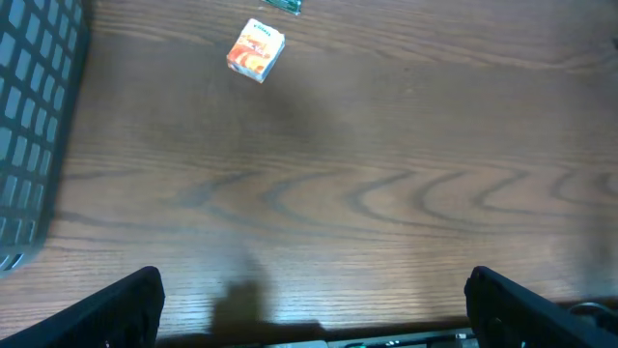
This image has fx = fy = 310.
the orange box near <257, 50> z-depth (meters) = 0.416
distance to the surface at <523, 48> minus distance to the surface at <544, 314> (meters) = 0.475
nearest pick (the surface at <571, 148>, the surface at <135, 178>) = surface at <135, 178>
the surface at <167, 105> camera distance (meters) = 0.407
